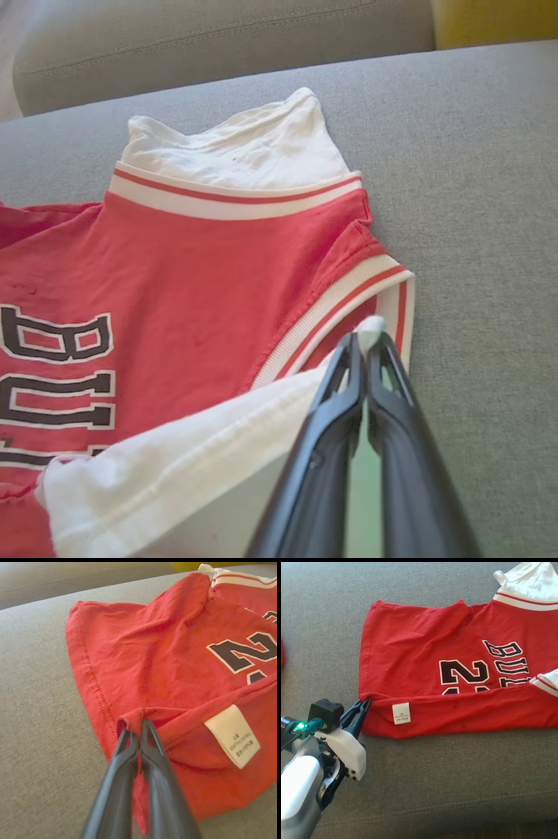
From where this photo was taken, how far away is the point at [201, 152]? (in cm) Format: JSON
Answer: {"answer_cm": 29.3}
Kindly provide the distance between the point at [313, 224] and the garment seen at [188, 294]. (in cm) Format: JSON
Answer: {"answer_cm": 8.0}
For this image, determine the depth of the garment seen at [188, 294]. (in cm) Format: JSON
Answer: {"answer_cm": 23.1}
